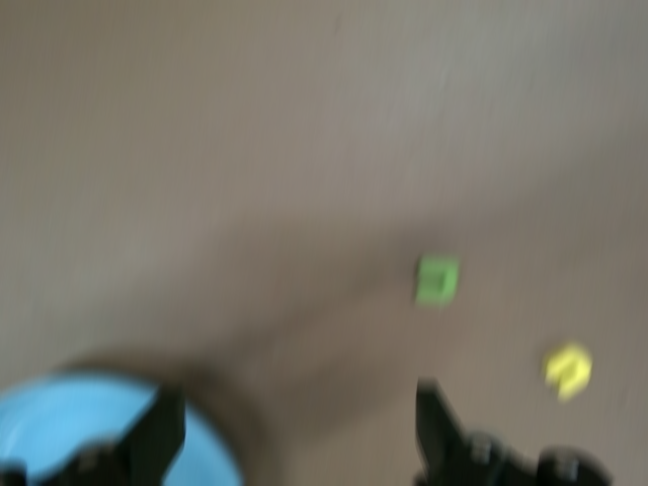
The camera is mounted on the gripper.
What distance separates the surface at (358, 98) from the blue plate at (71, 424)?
28.3 centimetres.
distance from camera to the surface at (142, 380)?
26.1 centimetres.
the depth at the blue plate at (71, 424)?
26.2 centimetres.
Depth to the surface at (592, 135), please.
22.9 centimetres.
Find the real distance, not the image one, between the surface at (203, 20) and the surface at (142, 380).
22.9 centimetres.
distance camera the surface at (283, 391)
26.0 centimetres.
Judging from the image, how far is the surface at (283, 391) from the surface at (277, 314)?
5.4 centimetres.
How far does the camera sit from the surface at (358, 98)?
22.8 centimetres.
